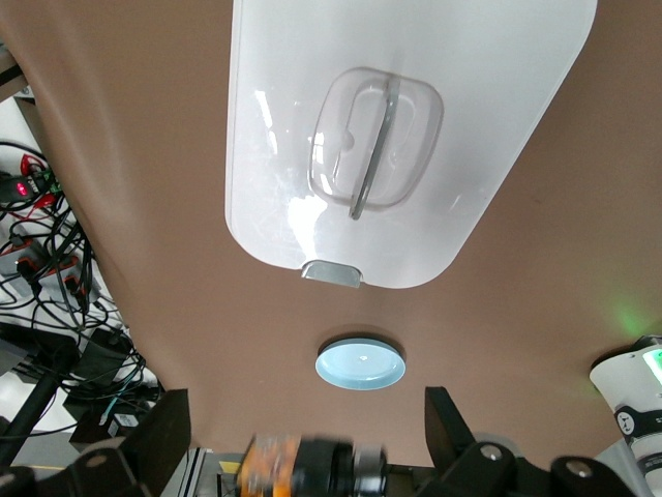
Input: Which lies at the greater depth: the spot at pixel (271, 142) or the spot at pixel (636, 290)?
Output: The spot at pixel (636, 290)
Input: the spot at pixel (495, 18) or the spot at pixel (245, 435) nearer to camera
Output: The spot at pixel (495, 18)
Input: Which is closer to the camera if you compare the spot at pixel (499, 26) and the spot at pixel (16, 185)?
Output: The spot at pixel (499, 26)
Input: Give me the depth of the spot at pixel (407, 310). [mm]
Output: 707 millimeters
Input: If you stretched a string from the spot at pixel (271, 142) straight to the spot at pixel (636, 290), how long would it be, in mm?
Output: 638 millimeters
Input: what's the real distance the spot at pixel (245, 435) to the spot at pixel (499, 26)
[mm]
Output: 1189 millimeters
